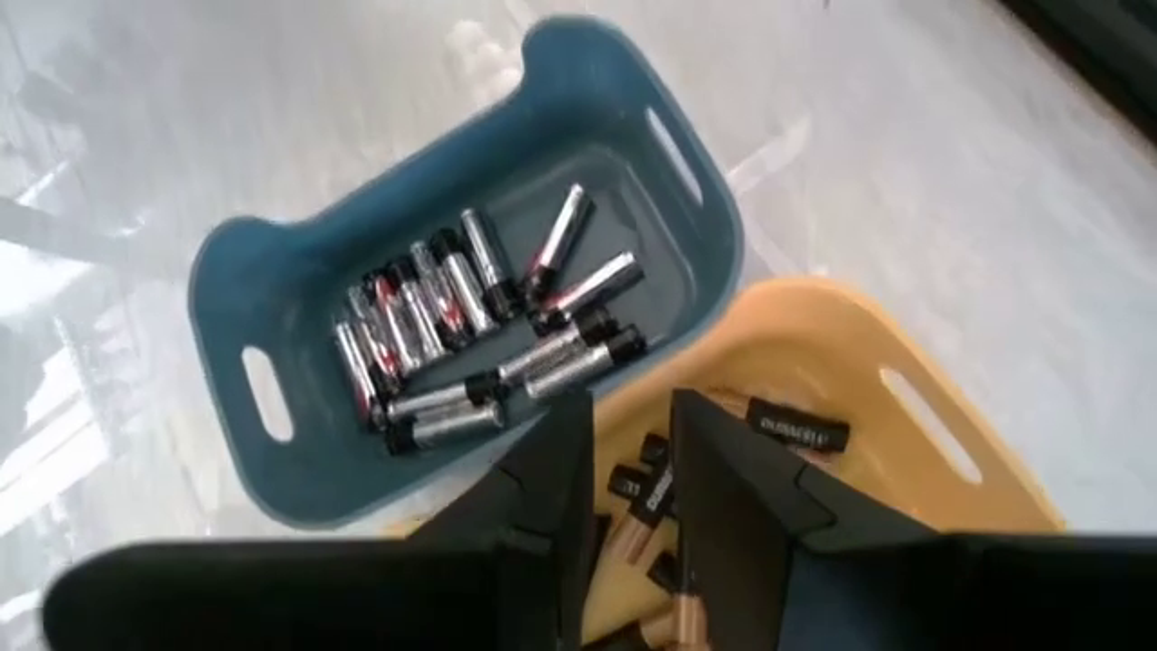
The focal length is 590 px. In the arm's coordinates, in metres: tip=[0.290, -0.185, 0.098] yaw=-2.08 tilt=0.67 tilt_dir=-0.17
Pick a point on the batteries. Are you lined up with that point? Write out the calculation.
Batteries: at (474, 324)
Where the gripper would land, going straight down: (675, 452)
Error right in the picture ≈ -0.068 m
Error up in the picture ≈ 0.044 m
Picture right, in the arm's axes = (cos(yaw), sin(yaw)) = (cos(-2.08), sin(-2.08)) = (-0.487, -0.873)
Picture up, in the arm's axes = (-sin(yaw), cos(yaw)) = (0.873, -0.487)
Move = error right * picture right + error up * picture up = -0.068 * (-0.487, -0.873) + 0.044 * (0.873, -0.487) = (0.072, 0.038) m
New position = tip + move = (0.290, -0.185) + (0.072, 0.038) = (0.362, -0.147) m
Length of the move = sqrt(0.072^2 + 0.038^2) = 0.081 m
Lined up (within 0.02 m)? 0.081 >= 0.02, so no
